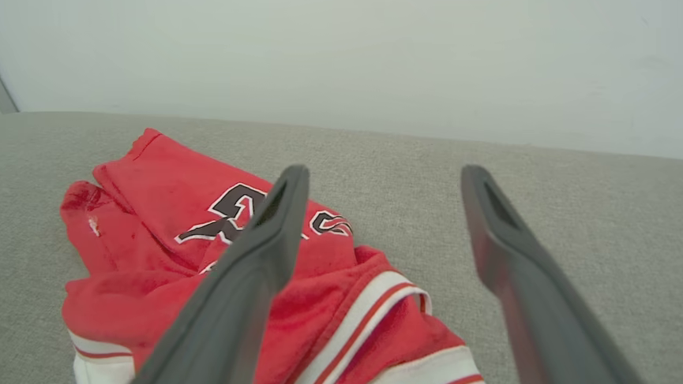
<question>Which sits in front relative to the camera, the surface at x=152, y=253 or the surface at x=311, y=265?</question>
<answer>surface at x=311, y=265</answer>
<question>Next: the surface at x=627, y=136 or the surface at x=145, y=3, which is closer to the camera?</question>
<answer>surface at x=627, y=136</answer>
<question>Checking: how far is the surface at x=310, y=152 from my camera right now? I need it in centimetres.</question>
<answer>43</answer>
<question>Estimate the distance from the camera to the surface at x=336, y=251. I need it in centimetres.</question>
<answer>24</answer>
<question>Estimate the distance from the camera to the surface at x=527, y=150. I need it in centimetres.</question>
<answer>43</answer>
